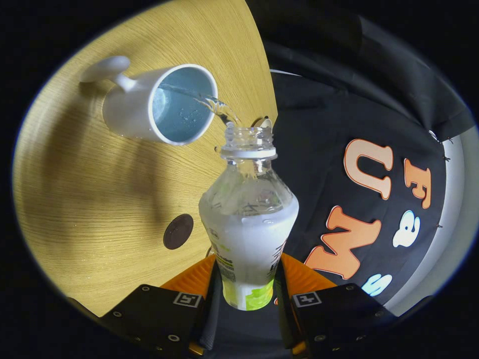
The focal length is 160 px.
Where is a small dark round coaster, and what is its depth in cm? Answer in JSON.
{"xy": [177, 231], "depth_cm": 35.2}
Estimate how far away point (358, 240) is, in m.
0.572
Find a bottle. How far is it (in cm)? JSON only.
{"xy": [247, 224], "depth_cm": 7.5}
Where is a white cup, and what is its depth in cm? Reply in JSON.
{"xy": [160, 104], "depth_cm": 15.2}
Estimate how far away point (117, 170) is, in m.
0.152
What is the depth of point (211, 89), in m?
0.121
